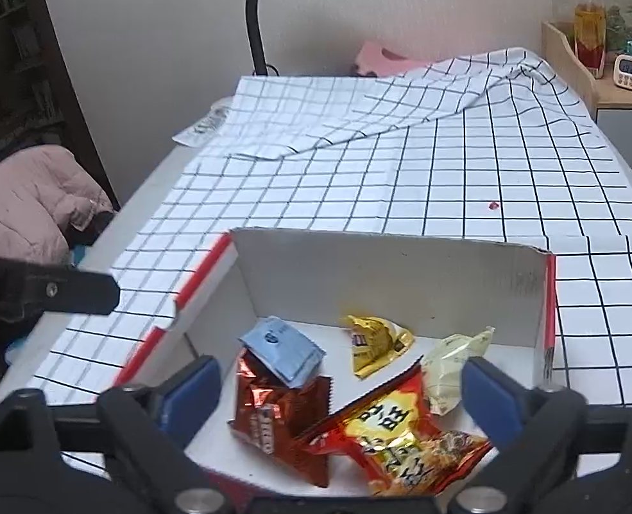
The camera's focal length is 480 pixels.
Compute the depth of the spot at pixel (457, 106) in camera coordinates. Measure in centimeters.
80.6
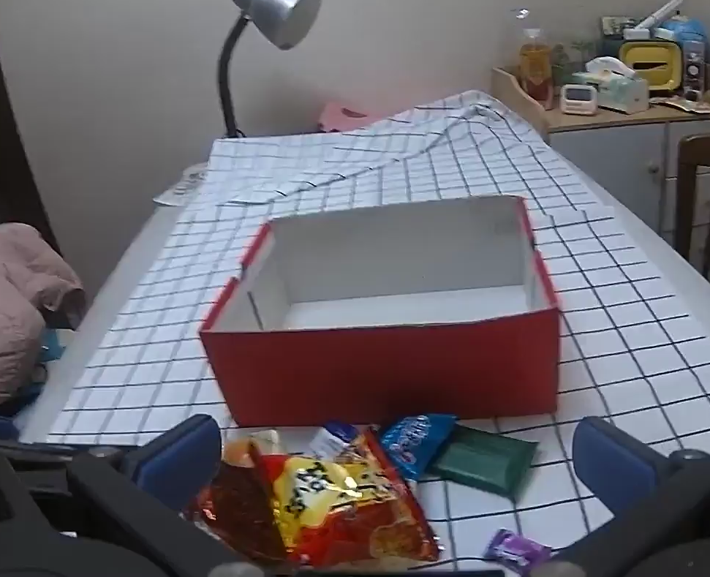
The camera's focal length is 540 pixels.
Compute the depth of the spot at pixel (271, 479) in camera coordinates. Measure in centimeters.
30.8
